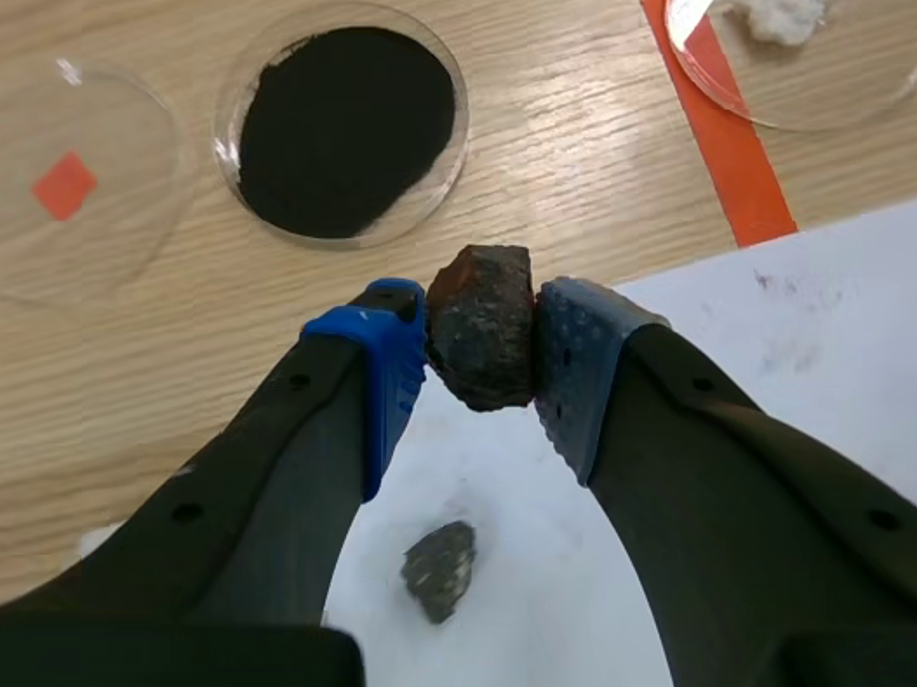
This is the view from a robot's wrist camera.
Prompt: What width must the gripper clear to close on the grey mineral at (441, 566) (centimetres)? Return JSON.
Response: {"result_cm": 2.2}

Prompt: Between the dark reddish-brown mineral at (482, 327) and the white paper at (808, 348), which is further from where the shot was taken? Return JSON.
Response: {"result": "white paper"}

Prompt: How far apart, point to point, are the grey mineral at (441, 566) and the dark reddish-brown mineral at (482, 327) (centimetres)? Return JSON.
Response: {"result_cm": 9.0}

